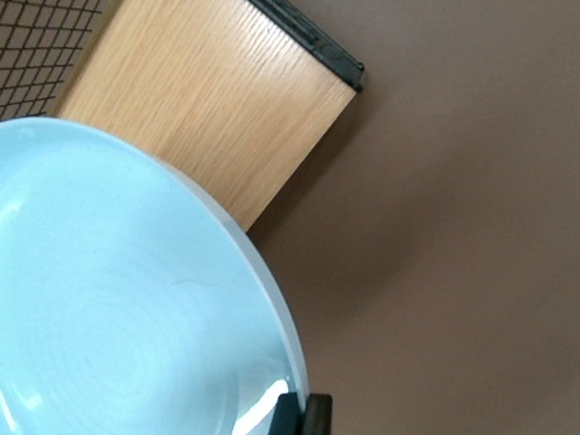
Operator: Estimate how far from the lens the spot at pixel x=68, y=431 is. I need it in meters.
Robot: 0.221 meters
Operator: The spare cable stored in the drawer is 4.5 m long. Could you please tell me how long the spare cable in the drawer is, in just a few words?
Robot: 4.5 m long
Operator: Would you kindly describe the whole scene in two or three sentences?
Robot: A glossy, light blue round dish fills the lower left of the view, with two dark gripper fingertips by its rim. Behind it is a light wood-grain surface with a black edge piece, and a dark wire grid shows in the upper left corner. The rest of the background is a plain brown surface.
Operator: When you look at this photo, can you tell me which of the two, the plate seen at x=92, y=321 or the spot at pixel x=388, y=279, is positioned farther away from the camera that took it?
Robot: the spot at pixel x=388, y=279
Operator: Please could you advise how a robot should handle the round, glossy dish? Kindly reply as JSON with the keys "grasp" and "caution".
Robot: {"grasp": "Pinch the rim gently and keep the dish level", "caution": "The glossy surface may be slippery, so move slowly and avoid squeezing hard"}
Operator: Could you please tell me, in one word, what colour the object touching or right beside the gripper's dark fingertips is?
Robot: Blue
